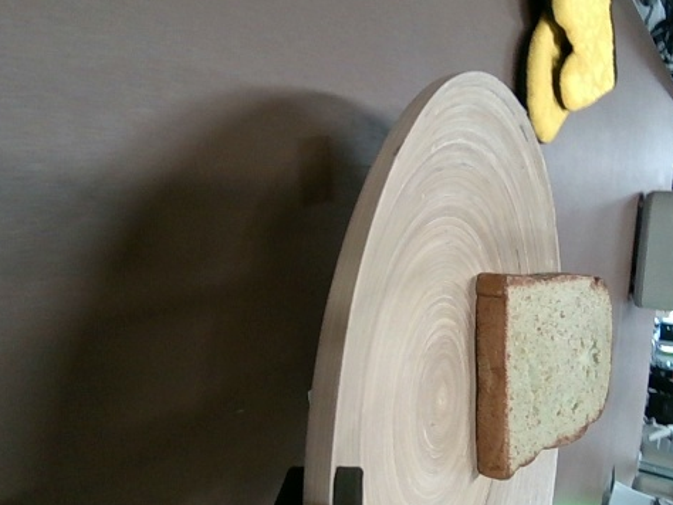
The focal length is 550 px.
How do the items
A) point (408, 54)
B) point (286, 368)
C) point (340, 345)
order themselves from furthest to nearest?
point (408, 54)
point (286, 368)
point (340, 345)

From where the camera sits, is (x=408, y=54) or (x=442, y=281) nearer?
(x=442, y=281)

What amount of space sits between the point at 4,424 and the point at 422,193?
15.8 cm

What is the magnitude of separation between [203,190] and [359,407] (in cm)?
9.5

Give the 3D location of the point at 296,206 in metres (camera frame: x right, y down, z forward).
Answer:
(-0.017, -0.020, 0.241)

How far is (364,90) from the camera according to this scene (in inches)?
10.90

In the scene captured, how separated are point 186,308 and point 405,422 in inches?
3.89

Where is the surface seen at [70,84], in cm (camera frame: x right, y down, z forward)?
(-7.4, -4.7, 15.9)

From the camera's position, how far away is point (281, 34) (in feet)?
0.745

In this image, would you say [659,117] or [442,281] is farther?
[659,117]

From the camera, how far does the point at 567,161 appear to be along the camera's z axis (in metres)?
0.605

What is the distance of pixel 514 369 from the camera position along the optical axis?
275 mm

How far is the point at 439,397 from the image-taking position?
24.8 centimetres

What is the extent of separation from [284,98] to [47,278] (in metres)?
0.119

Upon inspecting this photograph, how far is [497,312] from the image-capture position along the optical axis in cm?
27.2

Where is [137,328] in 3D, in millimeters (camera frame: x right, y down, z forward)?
(-65, 25, 181)

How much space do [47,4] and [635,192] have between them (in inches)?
43.85

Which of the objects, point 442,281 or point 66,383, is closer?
point 66,383

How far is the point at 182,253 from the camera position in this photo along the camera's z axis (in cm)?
19.4

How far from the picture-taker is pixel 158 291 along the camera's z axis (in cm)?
18.7

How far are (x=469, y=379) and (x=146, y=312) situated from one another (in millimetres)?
165

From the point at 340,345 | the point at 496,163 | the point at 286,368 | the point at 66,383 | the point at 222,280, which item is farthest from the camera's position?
the point at 496,163

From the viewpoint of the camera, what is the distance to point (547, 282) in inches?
11.64
